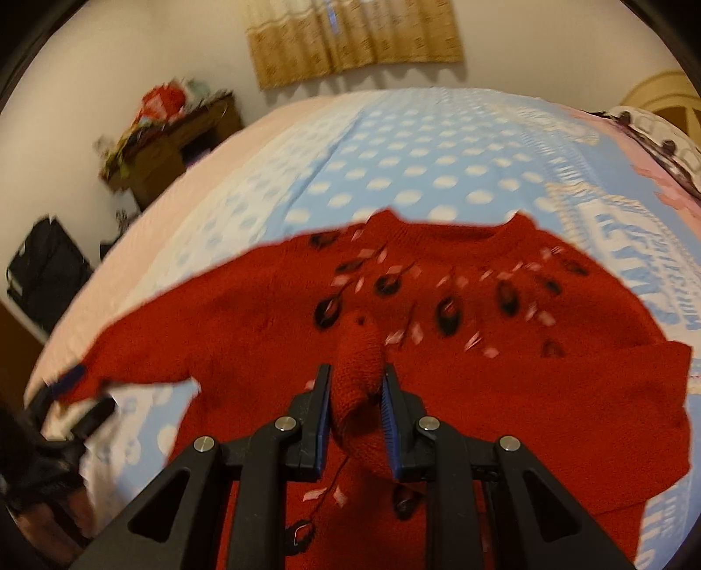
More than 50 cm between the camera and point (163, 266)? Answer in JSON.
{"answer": false}

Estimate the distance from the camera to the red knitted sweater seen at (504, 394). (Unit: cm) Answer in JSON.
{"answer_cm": 14.9}

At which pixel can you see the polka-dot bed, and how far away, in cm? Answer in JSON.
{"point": [394, 144], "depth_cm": 44.3}

